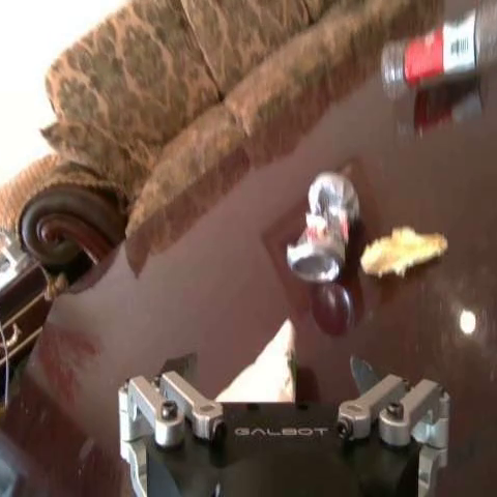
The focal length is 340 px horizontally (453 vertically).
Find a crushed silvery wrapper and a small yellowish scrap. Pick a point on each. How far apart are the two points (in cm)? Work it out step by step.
Crushed silvery wrapper: at (324, 226), depth ≈ 34.3 cm
Small yellowish scrap: at (403, 253), depth ≈ 30.4 cm
Gap across the image ≈ 6.6 cm
Depth gap = 34.3 - 30.4 = 3.9 cm
Total distance = sqrt(gap across the image^2 + depth gap^2) = sqrt(6.6^2 + 3.9^2) = 7.7 cm
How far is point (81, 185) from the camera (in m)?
1.215
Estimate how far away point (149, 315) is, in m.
0.518
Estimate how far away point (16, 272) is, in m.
1.304
